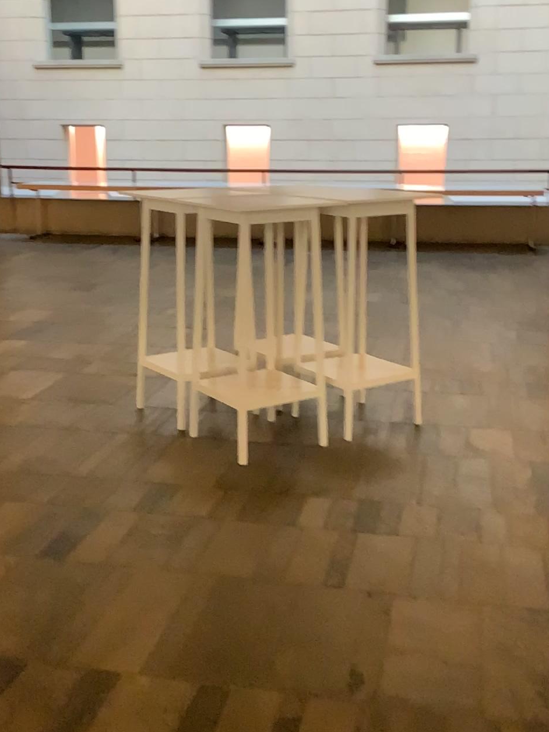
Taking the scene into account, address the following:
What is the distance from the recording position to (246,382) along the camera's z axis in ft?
14.5

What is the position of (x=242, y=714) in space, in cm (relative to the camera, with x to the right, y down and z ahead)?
(-8, 92, 248)

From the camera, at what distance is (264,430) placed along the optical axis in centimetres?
473

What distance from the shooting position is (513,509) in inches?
149

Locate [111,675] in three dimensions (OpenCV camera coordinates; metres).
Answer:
(-0.46, 0.87, 2.66)

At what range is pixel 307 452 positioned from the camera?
4.42 metres

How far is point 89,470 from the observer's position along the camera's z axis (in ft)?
13.6

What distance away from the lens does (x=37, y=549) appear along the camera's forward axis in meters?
3.40

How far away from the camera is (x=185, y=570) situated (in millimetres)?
3258

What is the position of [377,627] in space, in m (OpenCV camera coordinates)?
(0.32, 0.81, 2.91)

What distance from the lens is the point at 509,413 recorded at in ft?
16.1

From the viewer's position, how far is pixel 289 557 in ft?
11.0
